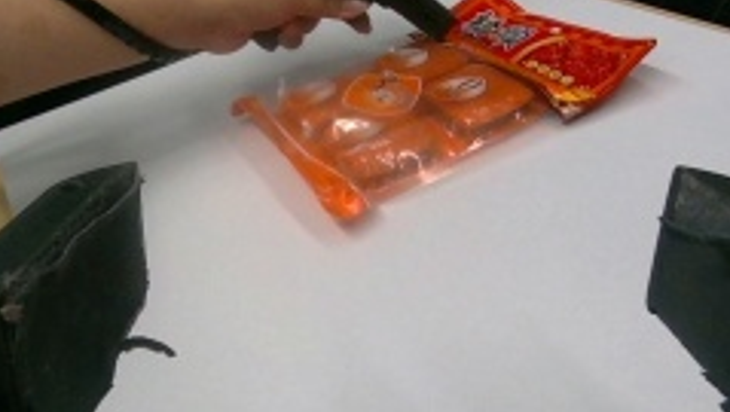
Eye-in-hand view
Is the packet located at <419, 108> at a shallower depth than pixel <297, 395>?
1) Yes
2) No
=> 2)
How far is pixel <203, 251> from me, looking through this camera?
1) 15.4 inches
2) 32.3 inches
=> 1)
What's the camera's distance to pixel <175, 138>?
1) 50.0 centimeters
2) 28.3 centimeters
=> 1)
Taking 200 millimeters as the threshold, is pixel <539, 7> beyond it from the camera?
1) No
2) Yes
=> 2)
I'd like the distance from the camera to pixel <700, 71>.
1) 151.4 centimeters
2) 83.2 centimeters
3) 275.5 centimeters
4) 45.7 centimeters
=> 4)
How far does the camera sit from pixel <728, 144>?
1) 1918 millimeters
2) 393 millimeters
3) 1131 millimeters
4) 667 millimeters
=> 2)
